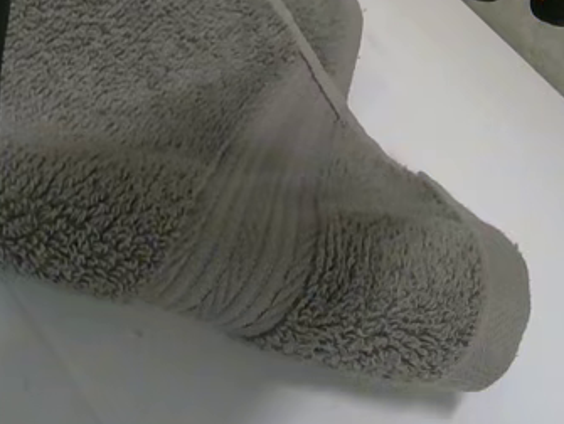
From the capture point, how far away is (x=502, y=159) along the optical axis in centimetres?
40.7

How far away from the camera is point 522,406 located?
24.5cm

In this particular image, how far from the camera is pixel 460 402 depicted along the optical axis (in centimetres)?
23.0

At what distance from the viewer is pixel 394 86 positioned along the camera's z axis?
39.6cm

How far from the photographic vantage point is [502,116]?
18.17 inches

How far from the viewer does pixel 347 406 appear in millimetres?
207

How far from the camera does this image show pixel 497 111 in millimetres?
464

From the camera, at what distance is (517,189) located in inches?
15.11
